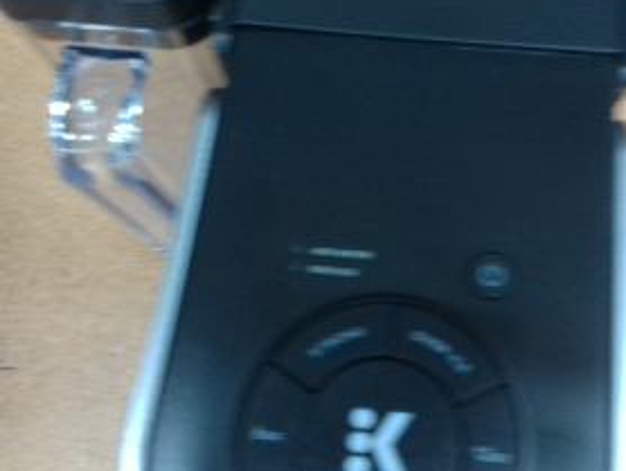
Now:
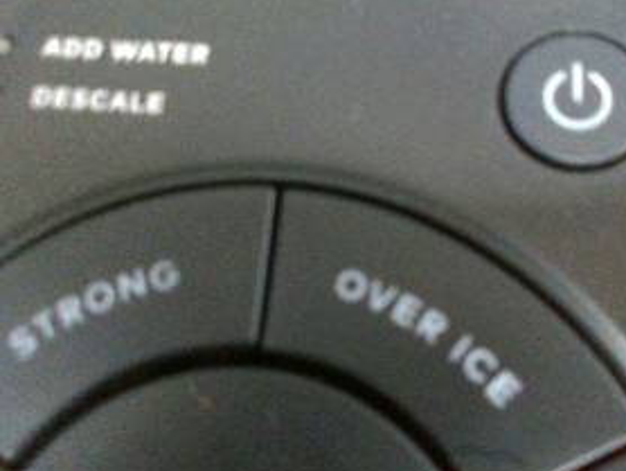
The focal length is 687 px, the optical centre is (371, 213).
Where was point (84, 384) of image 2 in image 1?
[336, 363]
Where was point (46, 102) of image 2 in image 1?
[315, 270]
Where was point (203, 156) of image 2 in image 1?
[368, 291]
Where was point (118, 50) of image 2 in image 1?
[339, 252]
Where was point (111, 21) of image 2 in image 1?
[335, 241]
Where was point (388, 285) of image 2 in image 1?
[427, 335]
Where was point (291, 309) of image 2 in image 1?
[399, 342]
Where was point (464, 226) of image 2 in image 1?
[452, 317]
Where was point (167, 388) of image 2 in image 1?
[362, 365]
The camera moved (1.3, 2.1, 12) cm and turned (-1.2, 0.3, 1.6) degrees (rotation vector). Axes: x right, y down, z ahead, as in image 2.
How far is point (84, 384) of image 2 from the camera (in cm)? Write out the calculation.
Same point in image 1: (336, 363)
Lens distortion: small
Without the rotation = (336, 363) rotated by (1.2, -0.3, -1.6) degrees = (337, 349)
Disparity in x = 337 - 84 = 253 px
Pixels from centre = 337 - 371 = -34 px
Depth = (focal length * move right - pixels from centre * move ahead) / disparity = (687 * 1.3 - (-34) * 12) / 253 = (893.1 - (-408)) / 253 = 1301.1 / 253 = 5.1 cm
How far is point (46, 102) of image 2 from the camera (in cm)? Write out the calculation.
Same point in image 1: (315, 270)
Lens distortion: small
Without the rotation = (315, 270) rotated by (1.2, -0.3, -1.6) degrees = (313, 257)
Disparity in x = 313 - 46 = 267 px
Pixels from centre = 313 - 371 = -58 px
Depth = (focal length * move right - pixels from centre * move ahead) / disparity = (687 * 1.3 - (-58) * 12) / 267 = (893.1 - (-696)) / 267 = 1589.1 / 267 = 6.0 cm
